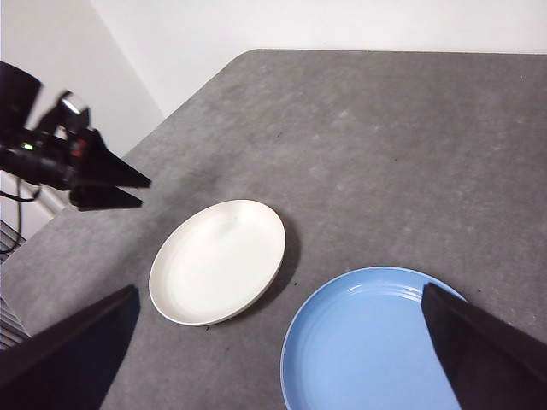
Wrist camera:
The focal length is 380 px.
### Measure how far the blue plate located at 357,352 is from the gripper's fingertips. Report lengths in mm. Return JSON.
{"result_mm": 308}

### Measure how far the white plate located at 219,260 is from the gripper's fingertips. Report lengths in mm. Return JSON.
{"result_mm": 434}

